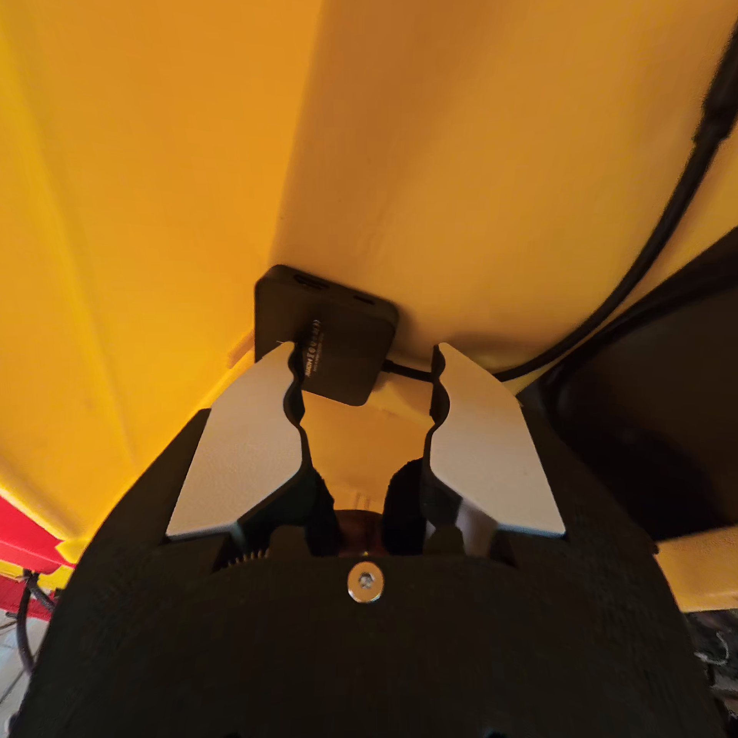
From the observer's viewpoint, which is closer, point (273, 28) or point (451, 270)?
point (273, 28)

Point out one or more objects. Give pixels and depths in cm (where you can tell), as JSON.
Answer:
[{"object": "black HDMI switch", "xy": [339, 343], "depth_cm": 13.5}, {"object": "thick black HDMI cable", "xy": [678, 207]}, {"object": "thin black lead", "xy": [407, 369], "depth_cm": 15.1}, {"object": "yellow bin", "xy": [159, 199], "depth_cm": 6.7}]

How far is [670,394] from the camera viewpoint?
9.9 cm

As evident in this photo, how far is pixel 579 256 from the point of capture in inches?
4.23

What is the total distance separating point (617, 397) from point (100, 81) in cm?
16.1

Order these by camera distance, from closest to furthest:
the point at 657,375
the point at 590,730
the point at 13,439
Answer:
the point at 590,730 → the point at 13,439 → the point at 657,375

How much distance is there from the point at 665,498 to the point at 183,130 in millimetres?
148

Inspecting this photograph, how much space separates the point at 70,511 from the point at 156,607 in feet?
0.18

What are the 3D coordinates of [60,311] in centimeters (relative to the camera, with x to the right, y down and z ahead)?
(-5.5, -1.0, 5.5)

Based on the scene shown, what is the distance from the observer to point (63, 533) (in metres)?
0.08

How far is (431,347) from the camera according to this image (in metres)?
0.15

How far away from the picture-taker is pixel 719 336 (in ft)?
0.30

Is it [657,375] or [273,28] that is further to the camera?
[657,375]

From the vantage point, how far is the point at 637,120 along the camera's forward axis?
82mm

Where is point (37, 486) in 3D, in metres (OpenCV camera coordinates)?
(-0.072, 0.025, 0.067)

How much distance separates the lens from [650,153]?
8.6 centimetres

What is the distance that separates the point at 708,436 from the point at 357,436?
13.7 cm

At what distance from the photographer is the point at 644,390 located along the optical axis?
10.8cm
